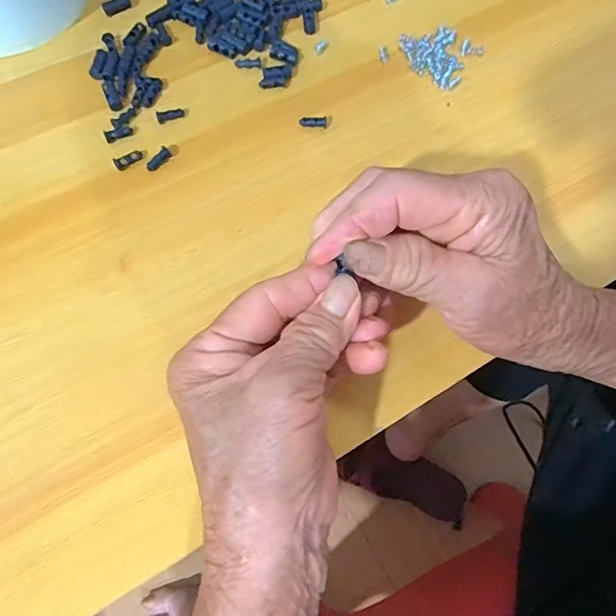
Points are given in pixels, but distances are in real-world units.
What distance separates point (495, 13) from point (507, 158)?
115 mm

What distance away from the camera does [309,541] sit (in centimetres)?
17.7

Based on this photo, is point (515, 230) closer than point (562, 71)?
Yes

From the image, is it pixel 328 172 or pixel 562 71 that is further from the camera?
pixel 562 71

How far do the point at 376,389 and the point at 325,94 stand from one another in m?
0.187

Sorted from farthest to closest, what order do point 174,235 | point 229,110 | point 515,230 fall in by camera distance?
1. point 229,110
2. point 174,235
3. point 515,230

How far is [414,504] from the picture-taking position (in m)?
0.680

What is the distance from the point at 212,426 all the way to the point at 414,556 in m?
0.607

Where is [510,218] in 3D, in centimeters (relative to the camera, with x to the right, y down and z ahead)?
(7.9, -3.5, 19.0)

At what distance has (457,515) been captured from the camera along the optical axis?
0.680 metres

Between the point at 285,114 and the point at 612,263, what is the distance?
0.209 meters

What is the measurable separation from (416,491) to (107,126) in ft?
1.961

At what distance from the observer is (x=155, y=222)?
0.891 ft

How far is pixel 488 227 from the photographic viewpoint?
0.625 ft

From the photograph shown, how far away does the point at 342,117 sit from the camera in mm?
303

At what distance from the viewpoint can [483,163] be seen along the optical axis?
0.300 metres

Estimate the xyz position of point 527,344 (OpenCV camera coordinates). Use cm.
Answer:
(9.2, 1.5, 20.4)

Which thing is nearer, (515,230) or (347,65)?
(515,230)

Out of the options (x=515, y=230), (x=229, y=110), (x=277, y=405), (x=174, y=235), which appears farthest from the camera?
(x=229, y=110)

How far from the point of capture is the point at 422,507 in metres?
0.683

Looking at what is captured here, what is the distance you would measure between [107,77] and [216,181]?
3.87 inches

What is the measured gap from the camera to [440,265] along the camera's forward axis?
7.79 inches

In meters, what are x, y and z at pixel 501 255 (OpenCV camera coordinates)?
(0.076, -0.021, 0.192)
